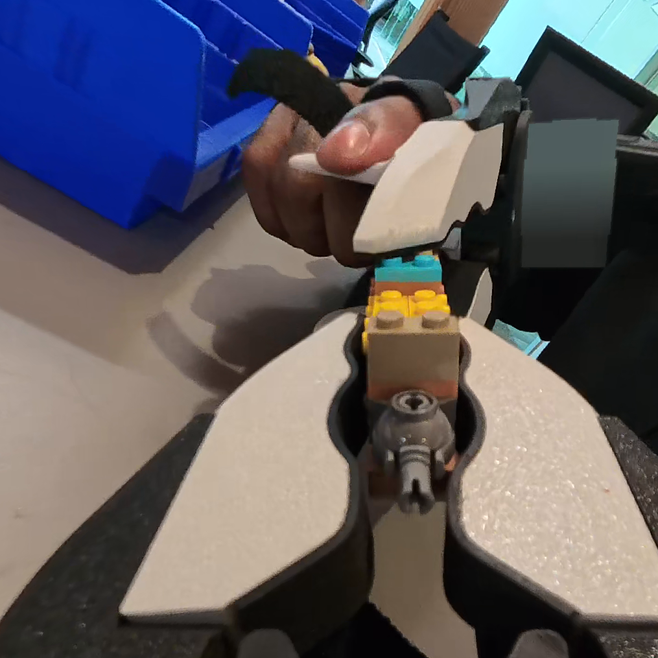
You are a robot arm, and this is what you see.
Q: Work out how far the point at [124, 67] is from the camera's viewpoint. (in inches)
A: 9.2 inches.
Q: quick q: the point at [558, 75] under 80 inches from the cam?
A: yes
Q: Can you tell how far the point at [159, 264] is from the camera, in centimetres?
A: 27.2 centimetres from the camera.
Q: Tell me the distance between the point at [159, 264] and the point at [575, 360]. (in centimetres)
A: About 26.1 centimetres.
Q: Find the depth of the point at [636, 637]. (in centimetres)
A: The camera is 5.3 centimetres from the point at [636, 637].
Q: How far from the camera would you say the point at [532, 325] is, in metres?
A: Maybe 0.428 metres.
